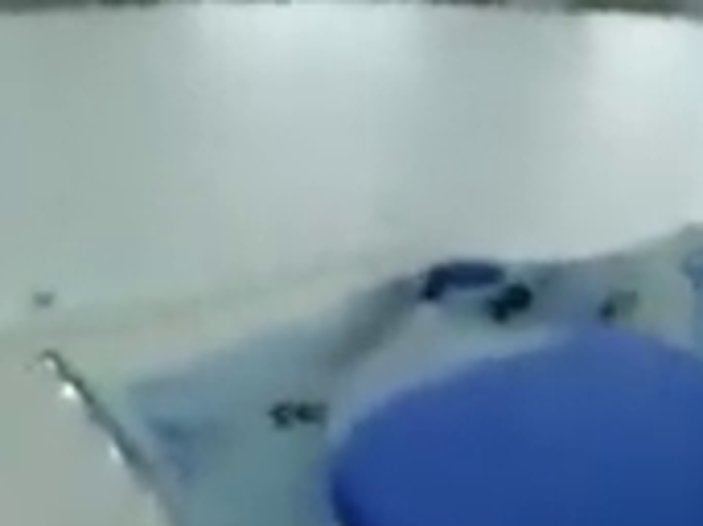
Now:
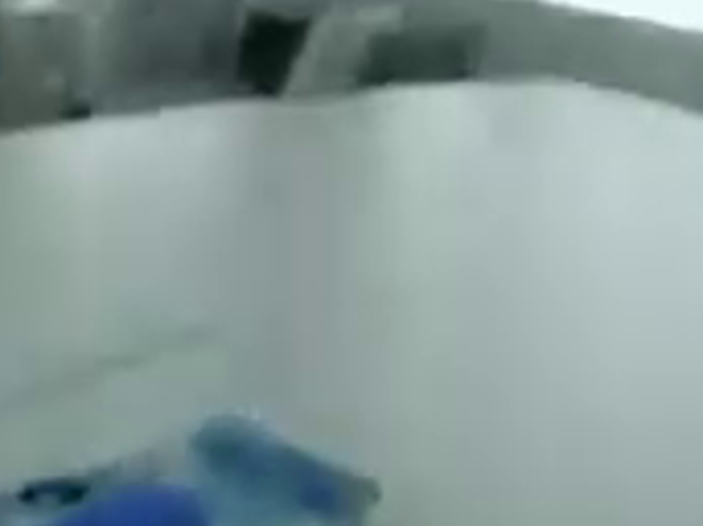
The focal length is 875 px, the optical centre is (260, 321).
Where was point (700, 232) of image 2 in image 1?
out of view
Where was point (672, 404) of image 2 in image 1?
out of view
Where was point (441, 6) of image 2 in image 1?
out of view
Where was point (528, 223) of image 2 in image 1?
out of view
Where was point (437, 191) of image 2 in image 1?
[688, 123]
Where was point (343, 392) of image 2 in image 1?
hidden
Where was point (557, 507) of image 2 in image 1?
out of view
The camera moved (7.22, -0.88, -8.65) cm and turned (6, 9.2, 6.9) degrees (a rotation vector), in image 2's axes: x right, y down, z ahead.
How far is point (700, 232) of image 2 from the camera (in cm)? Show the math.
Same point in image 1: out of view, so can't triangulate
Estimated depth ≈ 83.7 cm
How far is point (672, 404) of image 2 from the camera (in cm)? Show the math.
Same point in image 1: out of view, so can't triangulate
Estimated depth ≈ 48.0 cm
